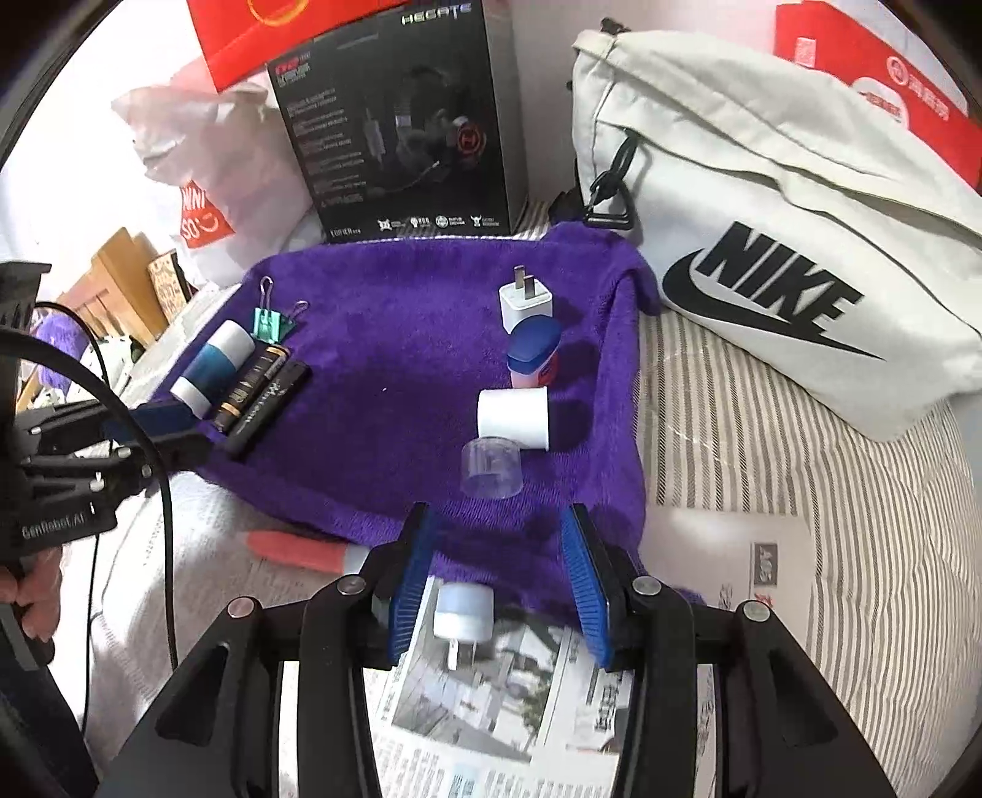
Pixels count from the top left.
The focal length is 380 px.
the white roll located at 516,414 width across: 3 cm
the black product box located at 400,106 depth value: 22 cm
